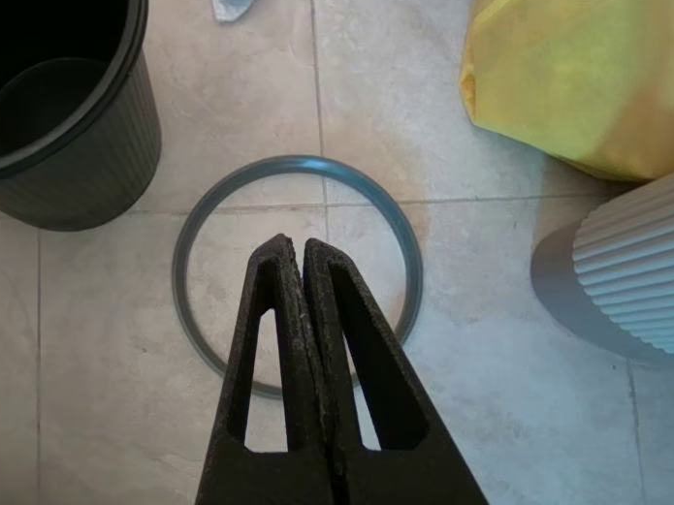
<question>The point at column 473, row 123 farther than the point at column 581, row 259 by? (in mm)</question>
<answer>Roughly 114 millimetres.</answer>
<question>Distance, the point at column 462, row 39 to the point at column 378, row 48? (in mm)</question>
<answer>Roughly 91 millimetres.</answer>
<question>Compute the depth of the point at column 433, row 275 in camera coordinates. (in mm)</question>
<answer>Roughly 662 millimetres.</answer>
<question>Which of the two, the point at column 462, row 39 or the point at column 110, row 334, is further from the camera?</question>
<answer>The point at column 462, row 39.</answer>
